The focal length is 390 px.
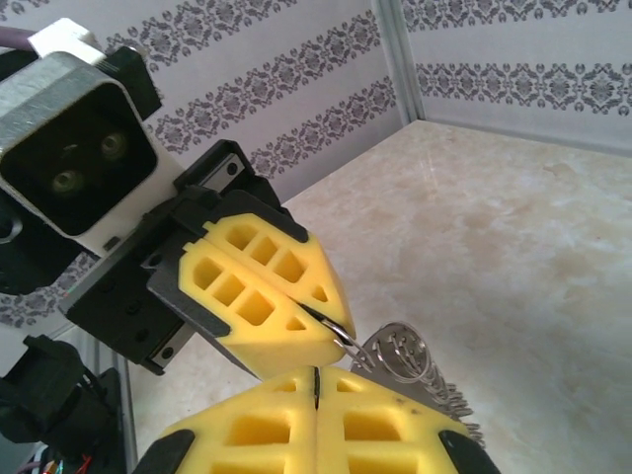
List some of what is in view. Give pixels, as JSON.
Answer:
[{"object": "keyring", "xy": [395, 353]}]

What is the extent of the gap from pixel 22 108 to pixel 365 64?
0.793 metres

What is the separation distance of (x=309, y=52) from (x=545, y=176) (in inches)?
18.62

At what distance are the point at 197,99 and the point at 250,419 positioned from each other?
0.695 metres

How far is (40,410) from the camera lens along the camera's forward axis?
379 millimetres

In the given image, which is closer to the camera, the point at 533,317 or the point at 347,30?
the point at 533,317

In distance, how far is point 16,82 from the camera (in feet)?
0.351

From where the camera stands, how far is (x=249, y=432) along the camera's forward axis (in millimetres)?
73

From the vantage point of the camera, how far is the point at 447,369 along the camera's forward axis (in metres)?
0.372

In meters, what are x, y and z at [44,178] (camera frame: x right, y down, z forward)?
(-0.078, -0.018, 0.110)

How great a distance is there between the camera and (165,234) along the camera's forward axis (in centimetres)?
15.6

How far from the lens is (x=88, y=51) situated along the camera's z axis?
126 mm

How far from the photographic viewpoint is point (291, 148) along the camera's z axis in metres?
0.793

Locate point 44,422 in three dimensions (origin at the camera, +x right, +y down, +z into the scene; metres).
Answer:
(-0.273, 0.182, 0.386)

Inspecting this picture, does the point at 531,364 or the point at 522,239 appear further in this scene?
the point at 522,239

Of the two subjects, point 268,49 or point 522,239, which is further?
point 268,49

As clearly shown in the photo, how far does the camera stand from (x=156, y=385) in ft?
1.645

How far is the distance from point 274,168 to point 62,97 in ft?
2.279
